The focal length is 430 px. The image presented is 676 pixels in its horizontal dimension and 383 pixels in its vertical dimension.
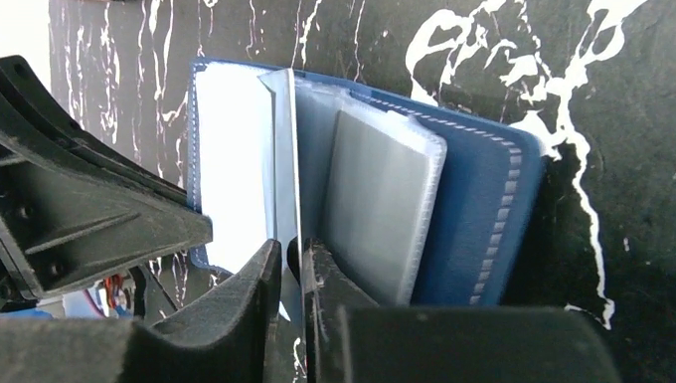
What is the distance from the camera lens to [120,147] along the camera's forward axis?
1.145 feet

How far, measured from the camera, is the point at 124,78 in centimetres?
32.4

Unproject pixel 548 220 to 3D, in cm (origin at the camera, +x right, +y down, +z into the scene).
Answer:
(5.1, 0.7, 10.8)

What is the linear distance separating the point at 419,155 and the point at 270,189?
2.67 inches

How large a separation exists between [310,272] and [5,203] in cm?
14.0

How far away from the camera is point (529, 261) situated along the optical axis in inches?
4.43

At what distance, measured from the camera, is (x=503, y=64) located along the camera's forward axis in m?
0.112

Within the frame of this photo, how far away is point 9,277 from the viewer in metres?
0.176

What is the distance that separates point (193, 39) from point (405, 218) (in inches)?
7.00

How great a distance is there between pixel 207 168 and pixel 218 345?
0.134 meters

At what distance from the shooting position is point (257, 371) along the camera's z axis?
10.6 centimetres

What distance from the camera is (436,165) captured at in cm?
10.4

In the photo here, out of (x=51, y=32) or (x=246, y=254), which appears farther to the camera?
(x=51, y=32)

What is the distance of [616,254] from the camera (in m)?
0.098

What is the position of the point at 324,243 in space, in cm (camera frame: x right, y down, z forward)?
(-0.5, 1.8, 14.9)

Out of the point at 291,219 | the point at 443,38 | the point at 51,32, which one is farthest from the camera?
the point at 51,32

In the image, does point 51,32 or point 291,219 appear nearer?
point 291,219

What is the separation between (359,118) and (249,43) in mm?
95

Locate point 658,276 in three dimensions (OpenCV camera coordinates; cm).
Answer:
(6.7, 1.8, 9.3)

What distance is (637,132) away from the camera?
9.3cm

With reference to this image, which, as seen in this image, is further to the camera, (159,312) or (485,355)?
(159,312)

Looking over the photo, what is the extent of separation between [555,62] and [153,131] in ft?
0.847

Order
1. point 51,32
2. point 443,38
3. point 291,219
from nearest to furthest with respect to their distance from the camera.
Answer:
point 443,38, point 291,219, point 51,32
